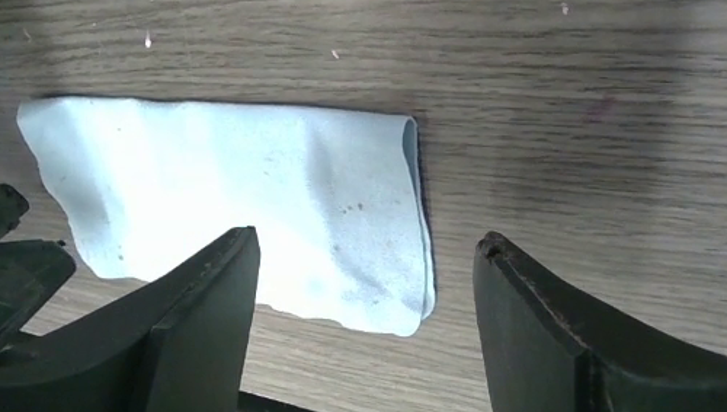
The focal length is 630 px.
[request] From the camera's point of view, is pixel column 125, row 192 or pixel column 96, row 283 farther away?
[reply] Farther: pixel column 96, row 283
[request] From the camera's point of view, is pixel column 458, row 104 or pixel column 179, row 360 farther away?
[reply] Farther: pixel column 458, row 104
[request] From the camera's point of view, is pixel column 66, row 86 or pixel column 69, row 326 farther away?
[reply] Farther: pixel column 66, row 86
